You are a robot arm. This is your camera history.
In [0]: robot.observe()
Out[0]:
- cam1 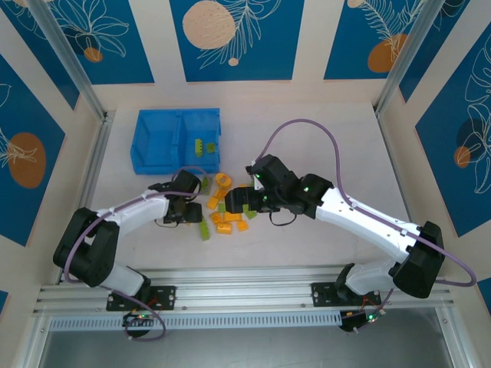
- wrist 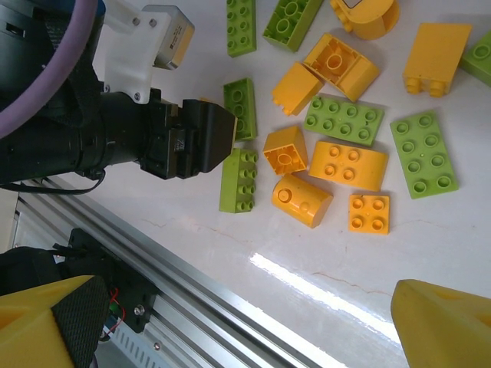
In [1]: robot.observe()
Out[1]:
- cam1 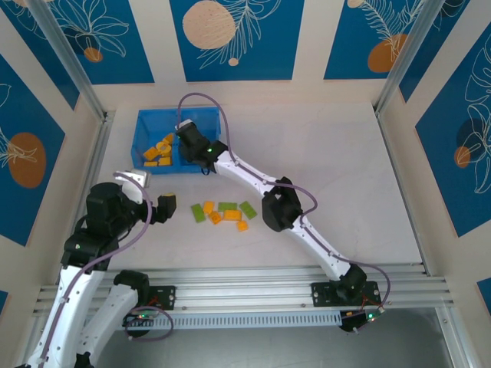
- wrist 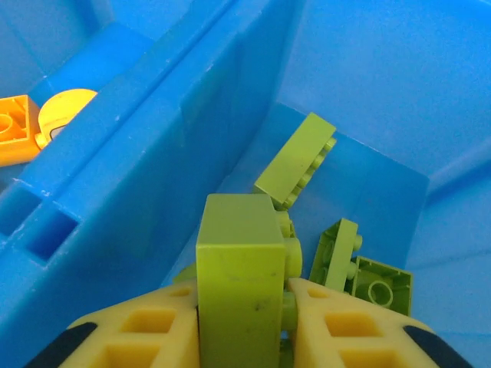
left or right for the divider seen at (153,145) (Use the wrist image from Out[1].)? Left.
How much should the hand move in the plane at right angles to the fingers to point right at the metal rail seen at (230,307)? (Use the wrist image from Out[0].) Left by 1.8 centimetres, then down by 19.9 centimetres.
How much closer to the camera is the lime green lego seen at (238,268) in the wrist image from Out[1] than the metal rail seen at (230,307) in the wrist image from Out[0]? 26.6 centimetres.
